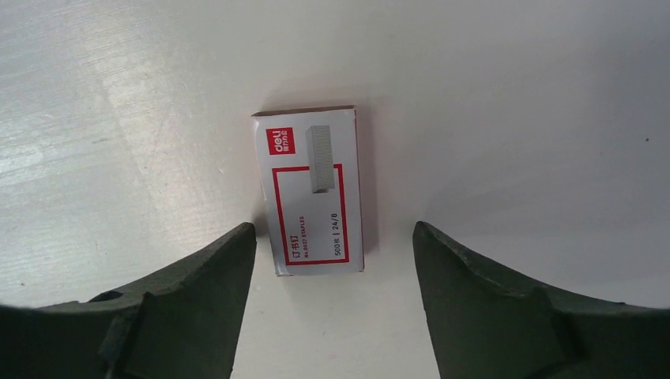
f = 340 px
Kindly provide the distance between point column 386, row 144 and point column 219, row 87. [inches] approx. 2.7 in
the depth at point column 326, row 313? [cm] approx. 16.8 cm
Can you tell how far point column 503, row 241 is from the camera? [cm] approx. 15.3 cm
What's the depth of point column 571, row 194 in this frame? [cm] approx. 14.5 cm
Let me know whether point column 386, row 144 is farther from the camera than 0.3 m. no
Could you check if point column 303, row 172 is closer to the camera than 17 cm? yes
